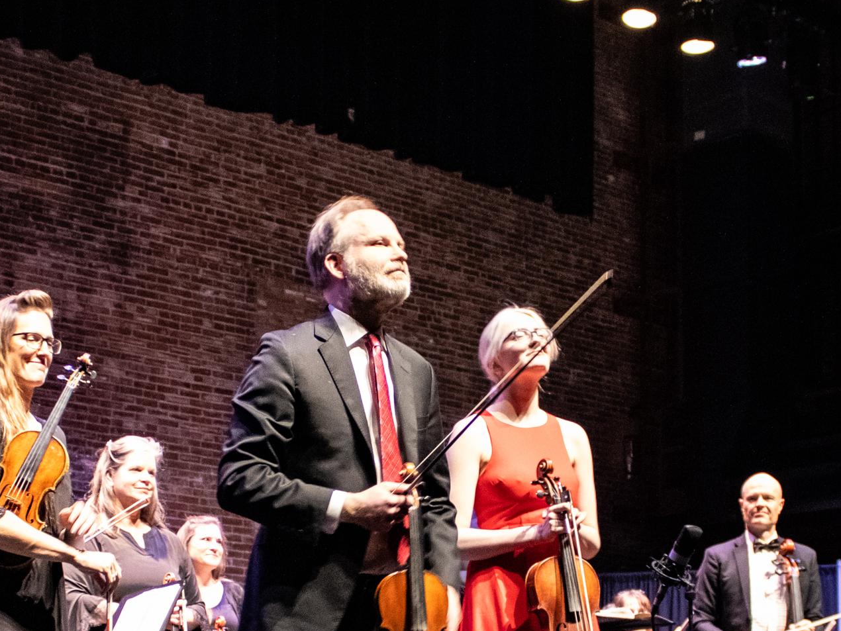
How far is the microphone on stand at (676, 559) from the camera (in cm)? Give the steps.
Opposite edges: (692, 524), (667, 585)
Actual size ≈ 15.6 cm
Apparent size = sqrt((692 - 667)^2 + (585 - 524)^2) = 66 px
Focal length ≈ 1700 px
Depth = focal length * actual size / apparent size = 1700 * 15.6 / 66 = 401.8 cm
